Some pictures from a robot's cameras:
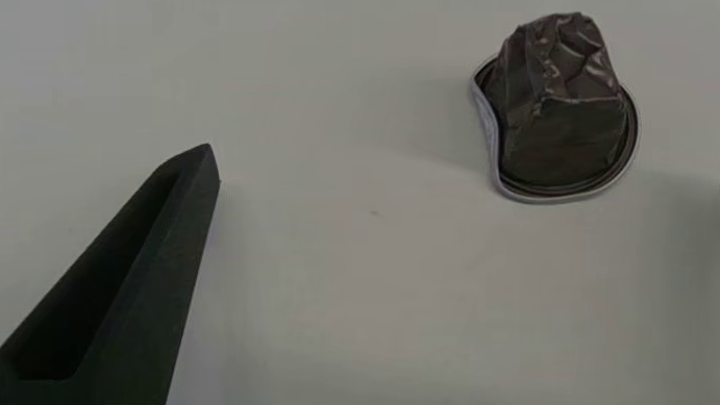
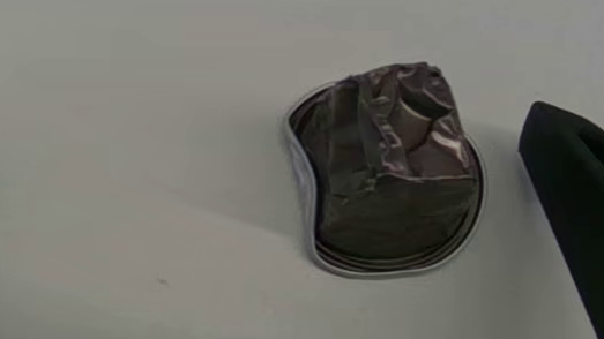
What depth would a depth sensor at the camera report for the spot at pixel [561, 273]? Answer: Depth: 14 centimeters.
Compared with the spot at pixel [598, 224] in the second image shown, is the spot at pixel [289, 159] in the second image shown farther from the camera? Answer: Yes.
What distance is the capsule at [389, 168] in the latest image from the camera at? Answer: I'd say 11 centimeters.
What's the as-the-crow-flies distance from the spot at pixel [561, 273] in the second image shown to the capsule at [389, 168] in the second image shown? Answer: Best guess: 5 centimeters.
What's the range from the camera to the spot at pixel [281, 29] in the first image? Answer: 16 centimeters, roughly.
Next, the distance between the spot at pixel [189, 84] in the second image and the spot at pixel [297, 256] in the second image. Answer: The distance is about 4 centimeters.
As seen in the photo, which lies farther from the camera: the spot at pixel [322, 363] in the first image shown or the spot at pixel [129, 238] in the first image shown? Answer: The spot at pixel [322, 363] in the first image shown is the farther one.
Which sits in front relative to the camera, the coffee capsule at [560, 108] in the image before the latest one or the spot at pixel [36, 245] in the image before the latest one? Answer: The coffee capsule at [560, 108] in the image before the latest one is nearer the lens.
